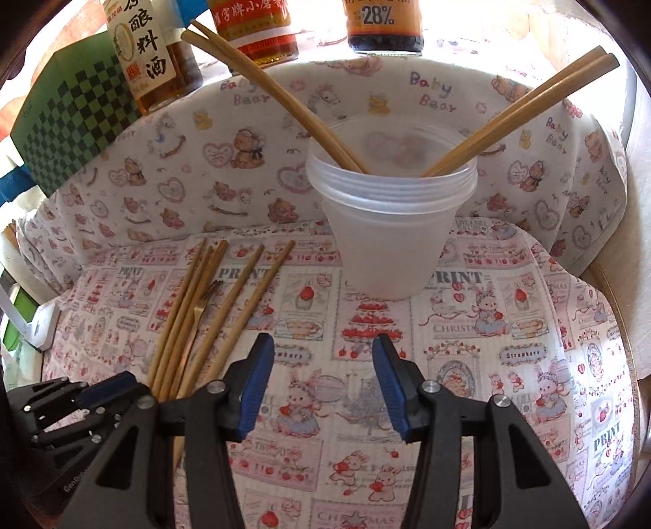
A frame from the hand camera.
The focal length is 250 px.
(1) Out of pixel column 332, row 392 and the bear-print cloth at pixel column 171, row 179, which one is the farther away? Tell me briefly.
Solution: Looks like the bear-print cloth at pixel column 171, row 179.
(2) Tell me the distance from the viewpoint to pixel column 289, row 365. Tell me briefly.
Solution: Estimated at 0.156 meters.
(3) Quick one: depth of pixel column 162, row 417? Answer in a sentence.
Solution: Its depth is about 0.061 meters.
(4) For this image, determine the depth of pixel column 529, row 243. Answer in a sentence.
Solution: Pixel column 529, row 243 sits about 0.172 meters away.
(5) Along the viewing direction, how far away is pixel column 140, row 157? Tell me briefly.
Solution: About 0.169 meters.
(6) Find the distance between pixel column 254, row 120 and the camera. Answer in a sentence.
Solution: The depth is 0.154 meters.
